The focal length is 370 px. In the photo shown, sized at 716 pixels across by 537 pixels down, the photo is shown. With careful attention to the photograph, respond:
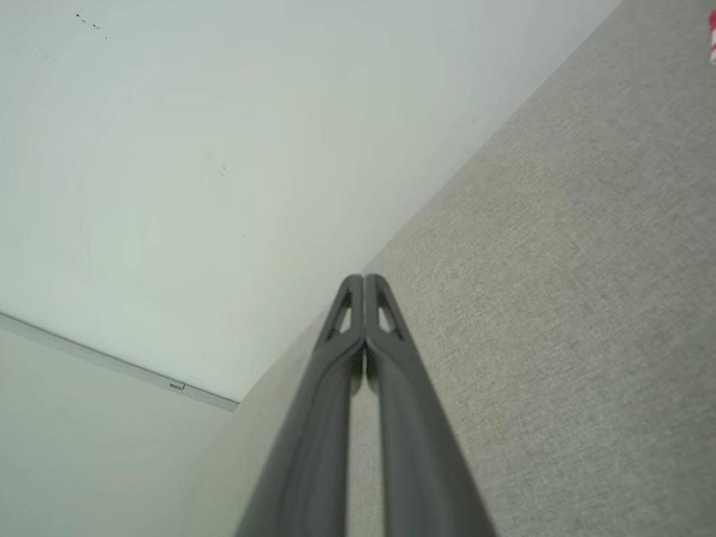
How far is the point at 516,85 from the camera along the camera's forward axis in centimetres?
52.5

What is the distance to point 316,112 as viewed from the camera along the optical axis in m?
0.562

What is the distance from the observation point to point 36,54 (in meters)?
0.531

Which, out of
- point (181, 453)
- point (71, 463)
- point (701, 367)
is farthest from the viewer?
point (181, 453)

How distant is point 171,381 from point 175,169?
0.649 m

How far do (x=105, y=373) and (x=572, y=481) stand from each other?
1.085m

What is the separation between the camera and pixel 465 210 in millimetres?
354

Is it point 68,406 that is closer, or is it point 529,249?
point 529,249

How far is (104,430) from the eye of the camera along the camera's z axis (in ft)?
2.777

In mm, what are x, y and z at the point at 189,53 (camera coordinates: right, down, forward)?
(-245, -314, 522)

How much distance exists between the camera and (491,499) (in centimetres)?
18.9

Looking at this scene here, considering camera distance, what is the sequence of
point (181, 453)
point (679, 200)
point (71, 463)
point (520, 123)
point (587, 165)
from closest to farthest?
point (679, 200), point (587, 165), point (520, 123), point (71, 463), point (181, 453)

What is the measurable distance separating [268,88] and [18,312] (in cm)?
86.2

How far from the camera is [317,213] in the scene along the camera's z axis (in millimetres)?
668

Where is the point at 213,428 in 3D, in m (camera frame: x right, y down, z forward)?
(-0.399, 0.442, 1.010)

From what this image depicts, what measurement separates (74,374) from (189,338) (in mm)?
300

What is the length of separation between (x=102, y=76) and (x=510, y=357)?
682 mm

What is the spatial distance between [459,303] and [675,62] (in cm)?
21.4

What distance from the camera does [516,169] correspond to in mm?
314

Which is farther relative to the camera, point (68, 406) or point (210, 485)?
point (68, 406)

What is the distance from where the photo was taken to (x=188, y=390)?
3.382 feet

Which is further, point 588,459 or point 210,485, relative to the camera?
point 210,485

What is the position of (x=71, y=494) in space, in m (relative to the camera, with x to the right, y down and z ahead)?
(-0.594, 0.469, 0.736)
